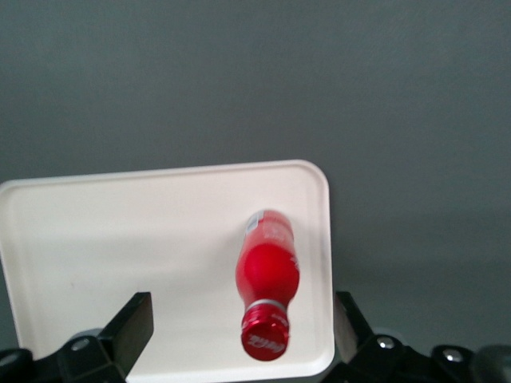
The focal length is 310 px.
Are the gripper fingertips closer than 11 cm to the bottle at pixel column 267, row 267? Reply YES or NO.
YES
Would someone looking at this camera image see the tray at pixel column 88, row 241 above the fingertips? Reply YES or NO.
YES
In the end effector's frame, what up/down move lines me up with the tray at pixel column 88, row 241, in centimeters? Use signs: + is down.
2.8
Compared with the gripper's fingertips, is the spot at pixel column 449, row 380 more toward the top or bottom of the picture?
bottom
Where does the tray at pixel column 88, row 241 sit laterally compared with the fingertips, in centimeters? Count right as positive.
-18.7
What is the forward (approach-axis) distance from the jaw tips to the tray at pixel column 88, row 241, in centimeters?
19.2
